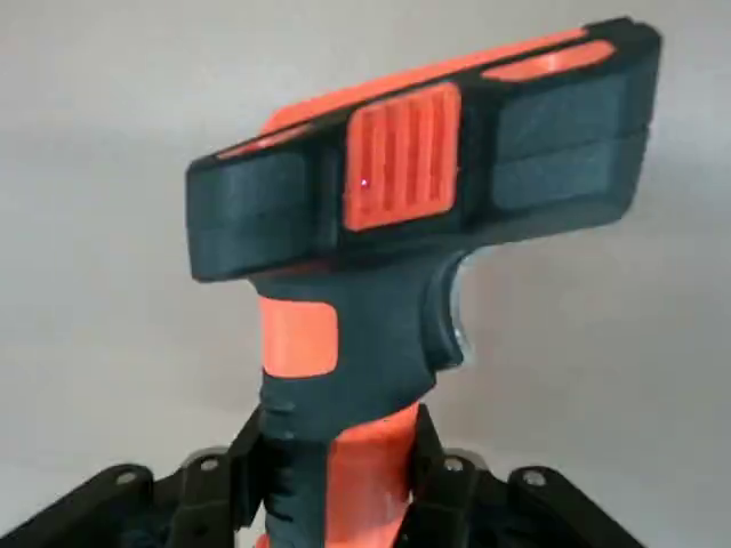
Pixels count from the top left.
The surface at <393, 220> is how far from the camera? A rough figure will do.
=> Looks like 86 mm.
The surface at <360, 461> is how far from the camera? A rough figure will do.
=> Looks like 113 mm.
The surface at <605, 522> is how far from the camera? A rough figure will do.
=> Looks like 85 mm.
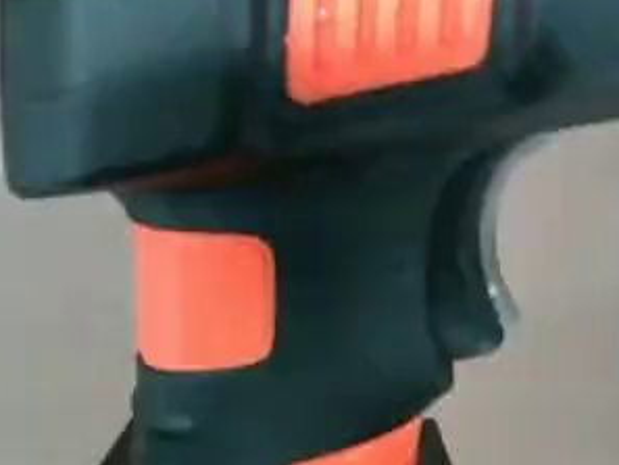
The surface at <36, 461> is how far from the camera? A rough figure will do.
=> Looks like 453 mm.
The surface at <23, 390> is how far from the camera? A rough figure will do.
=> Looks like 446 mm.
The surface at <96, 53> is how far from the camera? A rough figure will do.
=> Looks like 88 mm.
